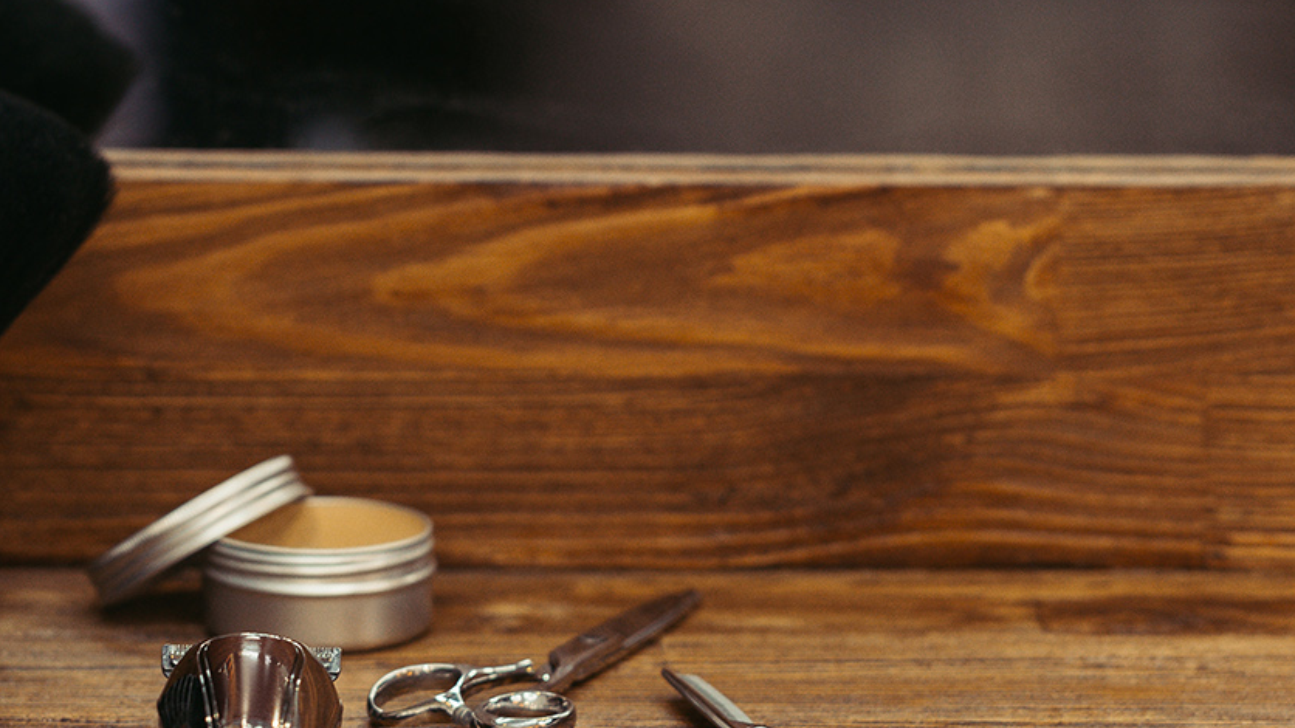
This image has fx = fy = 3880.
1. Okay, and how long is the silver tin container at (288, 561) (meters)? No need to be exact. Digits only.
0.09
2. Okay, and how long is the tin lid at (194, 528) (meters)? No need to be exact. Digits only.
0.06
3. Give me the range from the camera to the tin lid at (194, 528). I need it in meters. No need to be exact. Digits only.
1.06
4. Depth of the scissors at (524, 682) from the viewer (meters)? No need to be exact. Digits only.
1.04
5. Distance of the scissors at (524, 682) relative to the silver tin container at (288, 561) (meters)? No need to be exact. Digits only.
0.08
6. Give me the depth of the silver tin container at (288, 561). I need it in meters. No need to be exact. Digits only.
1.06
